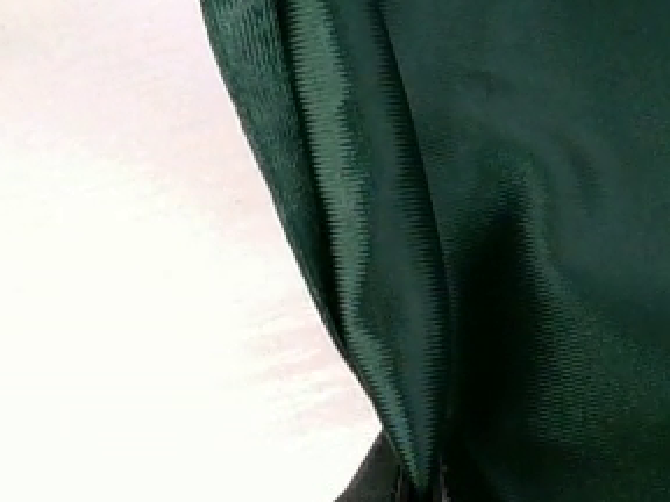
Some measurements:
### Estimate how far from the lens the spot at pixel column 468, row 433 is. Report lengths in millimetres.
approx. 148 millimetres

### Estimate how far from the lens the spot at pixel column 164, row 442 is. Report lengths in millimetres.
approx. 167 millimetres

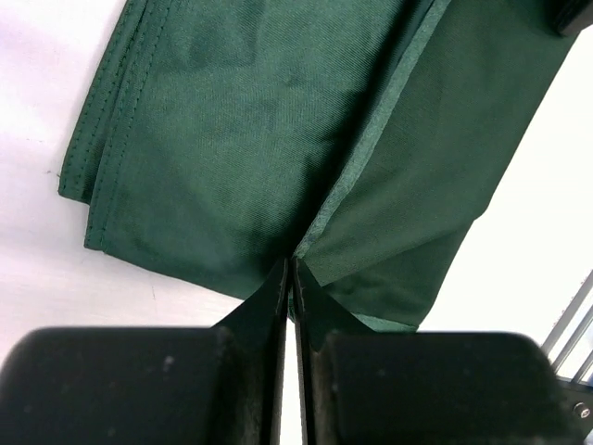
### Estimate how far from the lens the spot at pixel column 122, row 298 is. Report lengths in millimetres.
approx. 156 millimetres

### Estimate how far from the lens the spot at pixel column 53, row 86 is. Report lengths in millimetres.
approx. 123 millimetres

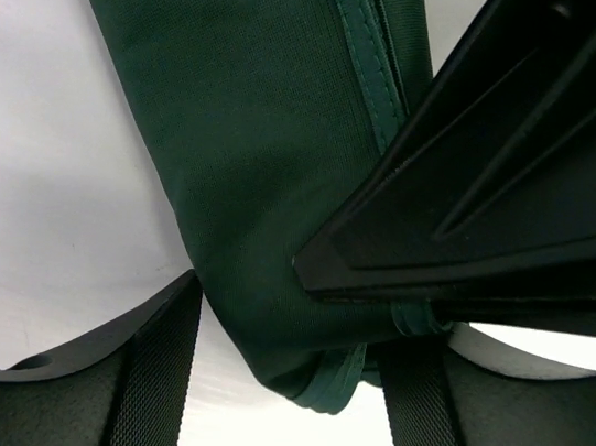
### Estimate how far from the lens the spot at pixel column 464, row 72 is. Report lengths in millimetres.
approx. 87 millimetres

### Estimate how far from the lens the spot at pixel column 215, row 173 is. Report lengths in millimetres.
approx. 119 millimetres

